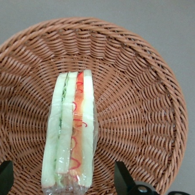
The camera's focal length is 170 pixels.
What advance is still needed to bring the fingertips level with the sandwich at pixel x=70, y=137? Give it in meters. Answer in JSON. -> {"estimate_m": 0.016}
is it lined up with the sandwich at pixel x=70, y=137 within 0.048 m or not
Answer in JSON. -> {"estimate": true}
